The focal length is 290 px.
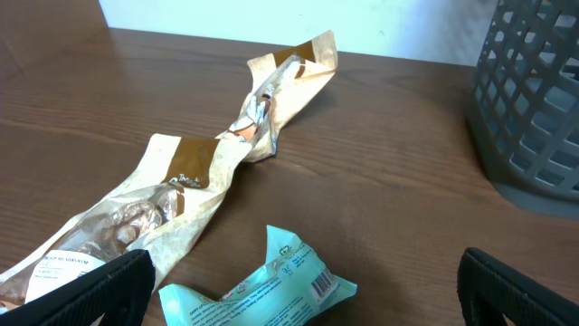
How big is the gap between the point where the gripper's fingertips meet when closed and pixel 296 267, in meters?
0.11

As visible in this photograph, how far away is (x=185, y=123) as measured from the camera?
15.38 inches

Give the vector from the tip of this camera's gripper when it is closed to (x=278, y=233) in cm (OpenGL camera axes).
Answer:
(-0.9, -2.0, -13.3)

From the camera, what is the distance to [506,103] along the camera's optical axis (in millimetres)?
289

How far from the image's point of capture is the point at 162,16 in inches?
24.08

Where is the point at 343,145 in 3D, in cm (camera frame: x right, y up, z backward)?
(6.5, 2.3, -36.6)

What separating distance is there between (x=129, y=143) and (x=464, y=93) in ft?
1.64

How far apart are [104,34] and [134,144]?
0.41 meters

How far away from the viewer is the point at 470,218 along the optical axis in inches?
11.37

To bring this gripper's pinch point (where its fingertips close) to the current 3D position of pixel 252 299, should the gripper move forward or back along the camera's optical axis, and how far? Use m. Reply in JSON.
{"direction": "forward", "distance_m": 0.084}

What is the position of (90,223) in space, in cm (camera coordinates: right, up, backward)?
(-15.2, -4.5, -22.1)

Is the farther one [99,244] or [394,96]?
[394,96]

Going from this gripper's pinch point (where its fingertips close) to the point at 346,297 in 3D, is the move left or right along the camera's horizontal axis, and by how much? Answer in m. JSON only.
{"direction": "right", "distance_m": 0.041}

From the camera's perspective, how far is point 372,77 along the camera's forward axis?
0.51 metres

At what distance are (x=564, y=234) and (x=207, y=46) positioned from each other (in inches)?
23.78

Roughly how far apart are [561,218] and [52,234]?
0.49m

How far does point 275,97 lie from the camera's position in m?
0.34

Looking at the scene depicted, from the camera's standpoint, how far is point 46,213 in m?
0.28

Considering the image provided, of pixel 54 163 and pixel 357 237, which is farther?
pixel 54 163

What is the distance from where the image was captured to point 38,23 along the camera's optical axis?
50.6 cm

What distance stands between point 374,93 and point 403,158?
0.503 feet

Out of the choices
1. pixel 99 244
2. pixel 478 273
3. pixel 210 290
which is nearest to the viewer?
pixel 478 273

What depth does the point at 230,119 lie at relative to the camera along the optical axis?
0.40 m

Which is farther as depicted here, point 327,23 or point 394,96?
point 327,23

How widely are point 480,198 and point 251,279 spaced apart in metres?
0.25

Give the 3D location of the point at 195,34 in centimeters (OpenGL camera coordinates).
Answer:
(-20.4, 27.5, -62.3)

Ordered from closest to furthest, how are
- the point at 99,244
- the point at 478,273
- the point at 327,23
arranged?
the point at 478,273, the point at 99,244, the point at 327,23
